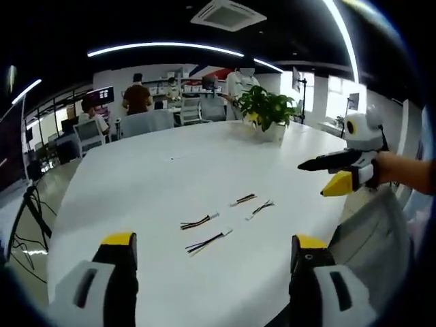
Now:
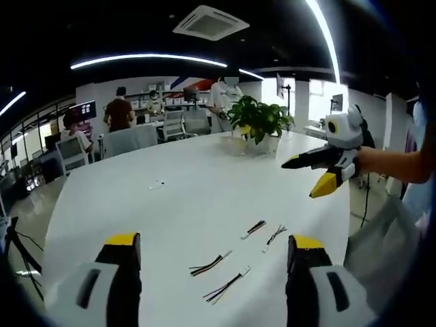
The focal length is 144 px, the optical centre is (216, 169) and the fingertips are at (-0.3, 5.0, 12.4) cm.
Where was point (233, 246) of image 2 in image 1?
[221, 210]
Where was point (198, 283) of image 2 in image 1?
[184, 236]
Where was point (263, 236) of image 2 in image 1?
[251, 206]
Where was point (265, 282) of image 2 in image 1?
[244, 244]
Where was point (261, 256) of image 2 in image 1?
[245, 222]
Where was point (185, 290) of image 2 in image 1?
[172, 241]
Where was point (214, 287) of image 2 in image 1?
[196, 240]
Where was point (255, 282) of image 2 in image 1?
[234, 242]
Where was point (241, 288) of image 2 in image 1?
[221, 245]
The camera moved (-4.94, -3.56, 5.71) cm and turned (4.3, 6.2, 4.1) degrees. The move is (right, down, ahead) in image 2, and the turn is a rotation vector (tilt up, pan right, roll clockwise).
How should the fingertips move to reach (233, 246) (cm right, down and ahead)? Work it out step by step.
In image 1: (221, 210)
Lens distortion: too large to triangulate
Estimated depth ~ 26.4 cm
Right of the camera ~ 3.6 cm
Down from the camera ~ 15.8 cm
Offset = (right, down, depth) - fingertips = (3.6, 15.8, 26.4) - (-0.3, 5.0, 12.4) = (3.9, 10.8, 14.0) cm
Between the fingers? no
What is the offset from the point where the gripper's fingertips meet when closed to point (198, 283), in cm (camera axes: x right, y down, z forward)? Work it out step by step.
In image 1: (184, 236)
Lens distortion: too large to triangulate
Estimated depth ~ 18.7 cm
Right of the camera ~ -3.0 cm
Down from the camera ~ 19.3 cm
Offset = (right, down, depth) - fingertips = (-3.0, 19.3, 18.7) - (-0.3, 5.0, 12.4) = (-2.7, 14.3, 6.3) cm
Between the fingers? no
